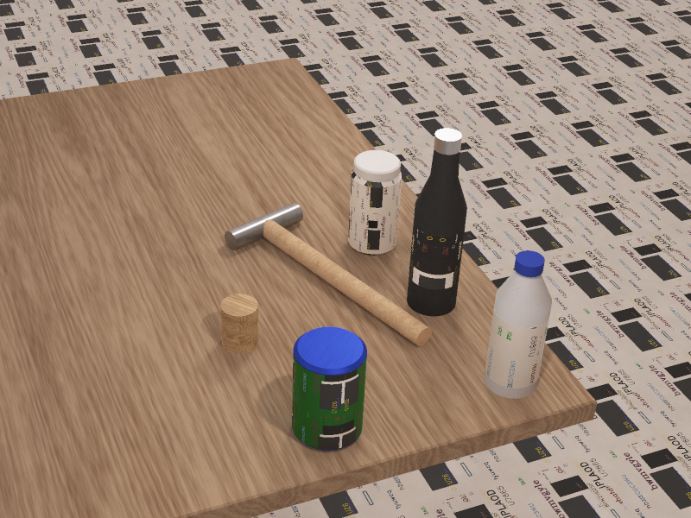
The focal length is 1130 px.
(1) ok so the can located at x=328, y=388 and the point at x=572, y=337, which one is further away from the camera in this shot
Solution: point at x=572, y=337
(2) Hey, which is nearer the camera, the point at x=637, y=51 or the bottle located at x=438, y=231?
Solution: bottle located at x=438, y=231
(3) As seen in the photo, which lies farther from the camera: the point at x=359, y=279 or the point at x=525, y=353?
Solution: point at x=359, y=279
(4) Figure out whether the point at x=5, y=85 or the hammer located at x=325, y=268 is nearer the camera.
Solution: hammer located at x=325, y=268
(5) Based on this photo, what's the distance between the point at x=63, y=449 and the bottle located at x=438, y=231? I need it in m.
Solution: 0.47
